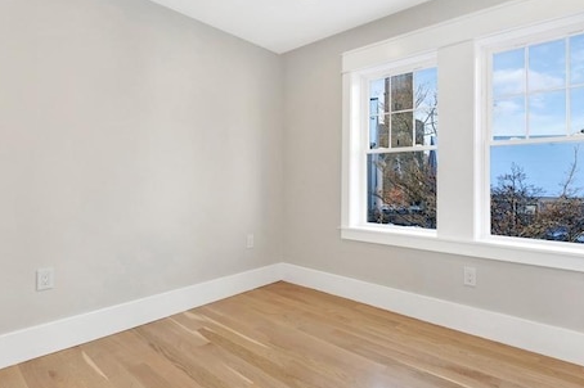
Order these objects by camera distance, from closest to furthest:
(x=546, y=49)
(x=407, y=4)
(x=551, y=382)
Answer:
1. (x=551, y=382)
2. (x=546, y=49)
3. (x=407, y=4)

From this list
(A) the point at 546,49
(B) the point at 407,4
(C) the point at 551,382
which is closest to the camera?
(C) the point at 551,382

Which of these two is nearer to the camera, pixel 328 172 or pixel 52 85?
pixel 52 85

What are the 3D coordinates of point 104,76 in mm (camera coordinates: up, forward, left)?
(848, 2483, 1339)

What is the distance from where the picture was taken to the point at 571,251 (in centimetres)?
218

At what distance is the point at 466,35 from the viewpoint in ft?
8.26

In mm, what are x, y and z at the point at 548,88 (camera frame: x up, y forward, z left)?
(722, 2325, -1734)

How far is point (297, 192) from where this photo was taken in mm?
3782

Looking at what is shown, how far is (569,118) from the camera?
2.25 metres

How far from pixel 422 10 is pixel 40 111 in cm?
286

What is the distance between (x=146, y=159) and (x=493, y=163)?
2.64 meters

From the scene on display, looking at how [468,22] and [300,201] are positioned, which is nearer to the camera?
[468,22]

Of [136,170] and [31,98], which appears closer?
[31,98]

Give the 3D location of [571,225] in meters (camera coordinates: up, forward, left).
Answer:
(-0.20, 2.31, -1.84)

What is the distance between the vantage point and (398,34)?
2.91m

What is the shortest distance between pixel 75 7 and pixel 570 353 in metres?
3.86

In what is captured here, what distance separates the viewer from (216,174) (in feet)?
10.7

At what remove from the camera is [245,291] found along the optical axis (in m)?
3.51

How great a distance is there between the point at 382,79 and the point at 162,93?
1.98 meters

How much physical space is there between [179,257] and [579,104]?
10.2 ft

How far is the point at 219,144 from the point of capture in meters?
3.28

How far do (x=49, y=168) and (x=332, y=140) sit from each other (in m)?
2.32

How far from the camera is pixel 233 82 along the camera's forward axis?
337 centimetres
